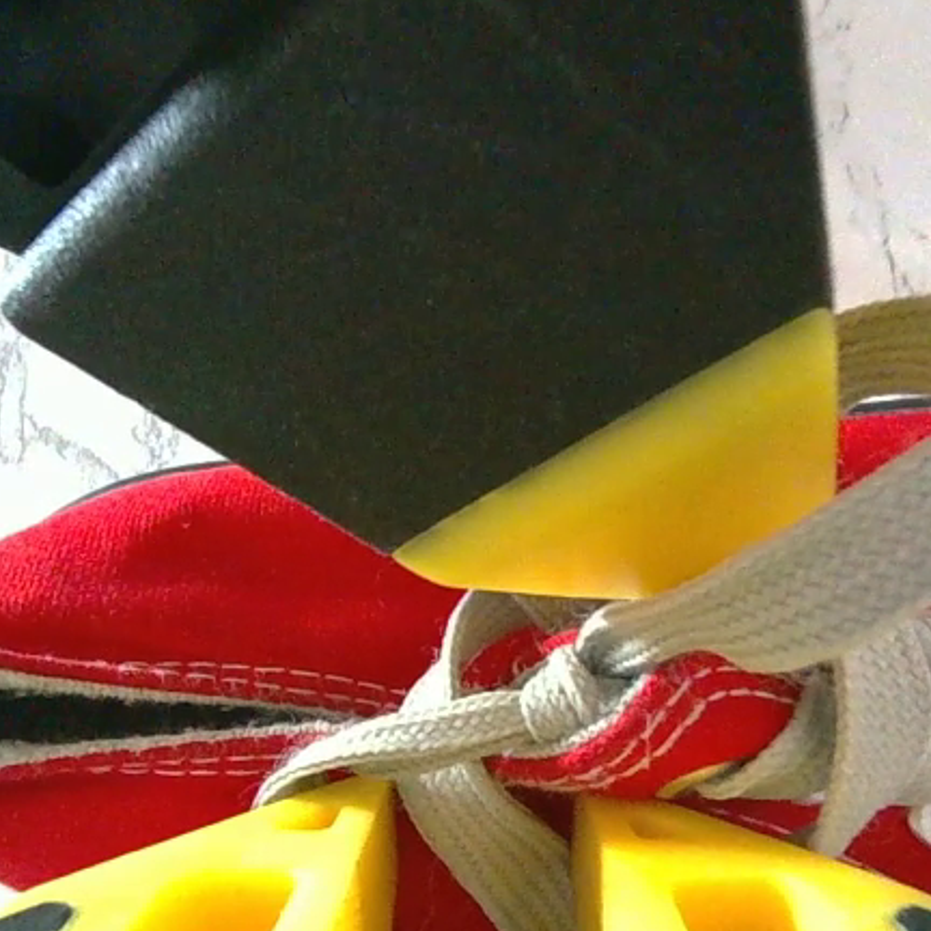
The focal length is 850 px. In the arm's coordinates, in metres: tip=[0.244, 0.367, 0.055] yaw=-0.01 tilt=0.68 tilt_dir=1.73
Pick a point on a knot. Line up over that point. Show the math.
Knot: pixel (561, 699)
Spot straight below the gripper: (487, 823)
Gap right in the picture ~ 0.009 m
Gap up in the picture ~ 0.013 m
Picture right, in the arm's axes = (cos(yaw), sin(yaw)) = (cos(-0.01), sin(-0.01)) = (1.000, -0.010)
Picture up, in the arm's axes = (-sin(yaw), cos(yaw)) = (0.010, 1.000)
Move = gap right * picture right + gap up * picture up = 0.009 * (1.000, -0.010) + 0.013 * (0.010, 1.000) = (0.009, 0.013) m
New position = tip + move = (0.244, 0.367) + (0.009, 0.013) = (0.253, 0.380) m
Length of the move = sqrt(0.009**2 + 0.013**2) = 0.016 m
Lined up before the move (within 0.02 m)? 0.016 < 0.02, so yes
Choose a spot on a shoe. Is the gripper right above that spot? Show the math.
Shoe: pixel (173, 651)
Spot straight below the gripper: (487, 823)
Gap right in the picture ~ -0.035 m
Gap up in the picture ~ 0.019 m
Picture right, in the arm's axes = (cos(yaw), sin(yaw)) = (cos(-0.01), sin(-0.01)) = (1.000, -0.010)
Picture up, in the arm's axes = (-sin(yaw), cos(yaw)) = (0.010, 1.000)
Move = gap right * picture right + gap up * picture up = -0.035 * (1.000, -0.010) + 0.019 * (0.010, 1.000) = (-0.035, 0.019) m
New position = tip + move = (0.244, 0.367) + (-0.035, 0.019) = (0.209, 0.386) m
Length of the move = sqrt((-0.035)**2 + 0.019**2) = 0.040 m
Lined up (within 0.02 m)? 0.040 >= 0.02, so no
